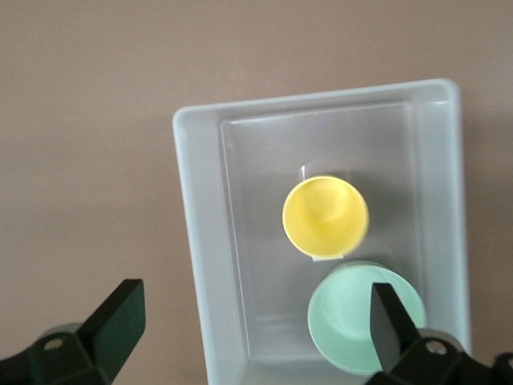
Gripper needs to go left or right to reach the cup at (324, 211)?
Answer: right
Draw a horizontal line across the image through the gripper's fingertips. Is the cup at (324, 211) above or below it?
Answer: above
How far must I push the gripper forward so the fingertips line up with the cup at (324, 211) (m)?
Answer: 0.238
